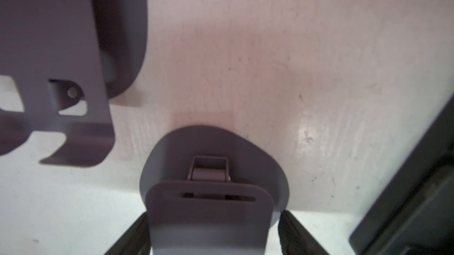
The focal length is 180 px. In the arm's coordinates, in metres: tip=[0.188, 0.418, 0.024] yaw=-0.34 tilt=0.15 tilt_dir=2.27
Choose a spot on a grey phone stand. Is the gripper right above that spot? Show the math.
Grey phone stand: pixel (209, 236)
Going straight down, the gripper lands at: (218, 221)
Offset right in the picture ≈ -0.004 m
Offset up in the picture ≈ 0.001 m
Picture right, in the arm's axes = (cos(yaw), sin(yaw)) = (cos(-0.34), sin(-0.34)) = (0.943, -0.333)
Picture up, in the arm's axes = (-sin(yaw), cos(yaw)) = (0.333, 0.943)
Move = offset right × picture right + offset up × picture up = -0.004 × (0.943, -0.333) + 0.001 × (0.333, 0.943) = (-0.003, 0.002) m
New position = tip + move = (0.188, 0.418) + (-0.003, 0.002) = (0.185, 0.420) m
Distance to move = √((-0.003)² + 0.002²) = 0.004 m
Lined up (within 0.02 m)? 0.004 < 0.02, so yes
